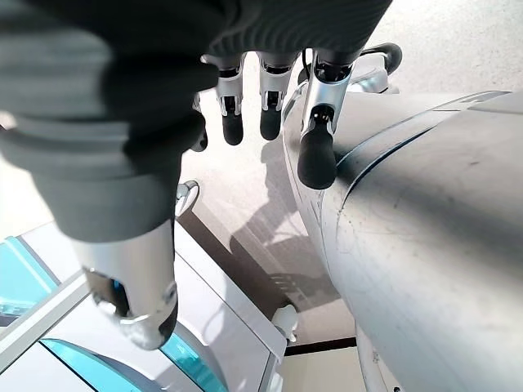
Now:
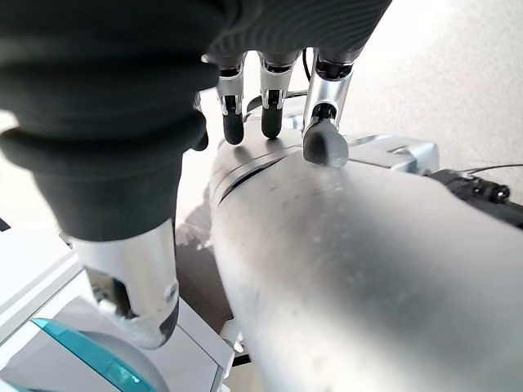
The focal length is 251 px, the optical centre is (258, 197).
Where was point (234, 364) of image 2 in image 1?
[286, 354]
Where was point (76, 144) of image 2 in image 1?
on the gripper
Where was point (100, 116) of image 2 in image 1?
on the gripper
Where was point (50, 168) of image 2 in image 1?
on the gripper
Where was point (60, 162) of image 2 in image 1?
on the gripper
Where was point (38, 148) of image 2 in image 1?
on the gripper
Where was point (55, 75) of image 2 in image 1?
on the gripper
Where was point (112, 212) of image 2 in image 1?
on the gripper
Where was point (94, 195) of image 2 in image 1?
on the gripper
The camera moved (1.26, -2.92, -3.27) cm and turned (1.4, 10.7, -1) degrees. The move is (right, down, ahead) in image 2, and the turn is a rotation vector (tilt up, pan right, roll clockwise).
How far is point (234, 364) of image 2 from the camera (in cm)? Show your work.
Match in image 1: (286, 354)
Lens distortion: small
Without the rotation = (286, 354) rotated by (-1.4, -10.7, 1) degrees = (236, 362)
Shift in x = 236 - 234 = 2 px, too small to triangulate
Estimated depth ~ 105.2 cm
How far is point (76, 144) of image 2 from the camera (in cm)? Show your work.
Match in image 1: it moves with the camera, so can't triangulate
Estimated depth ~ 4.5 cm
